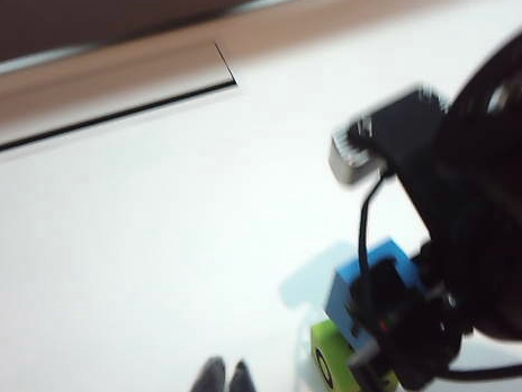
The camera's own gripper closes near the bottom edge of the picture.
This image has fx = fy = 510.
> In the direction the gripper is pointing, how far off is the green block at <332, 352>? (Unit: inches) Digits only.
7.7
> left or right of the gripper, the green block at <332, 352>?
right
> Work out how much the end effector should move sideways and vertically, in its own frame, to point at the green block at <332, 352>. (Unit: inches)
right by 1.8, down by 8.2
